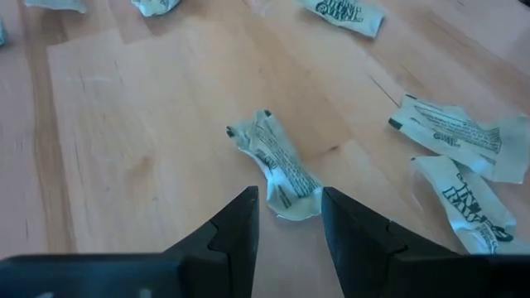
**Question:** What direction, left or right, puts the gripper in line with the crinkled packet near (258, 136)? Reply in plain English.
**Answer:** From the hand's current position, the crinkled packet near (258, 136) is to the left.

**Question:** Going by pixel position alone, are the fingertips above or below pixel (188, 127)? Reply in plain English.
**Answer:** In the camera image, the fingertips are below pixel (188, 127).

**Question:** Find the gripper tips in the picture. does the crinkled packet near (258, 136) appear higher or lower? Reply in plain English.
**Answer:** The crinkled packet near (258, 136) is higher in the picture.

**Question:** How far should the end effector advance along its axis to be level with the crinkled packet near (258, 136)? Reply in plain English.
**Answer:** The fingertips would come level with the crinkled packet near (258, 136) after a forward move of 1.9 centimeters.

